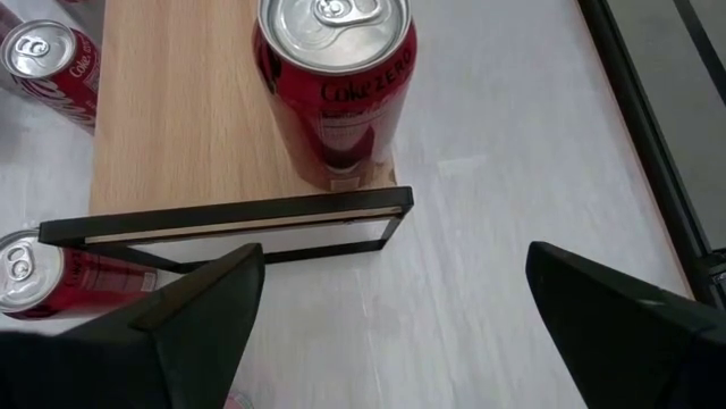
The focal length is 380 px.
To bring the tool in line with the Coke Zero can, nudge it left.
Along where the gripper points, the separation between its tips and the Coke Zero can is 42 mm.
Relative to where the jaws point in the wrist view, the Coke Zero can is 47 mm up.
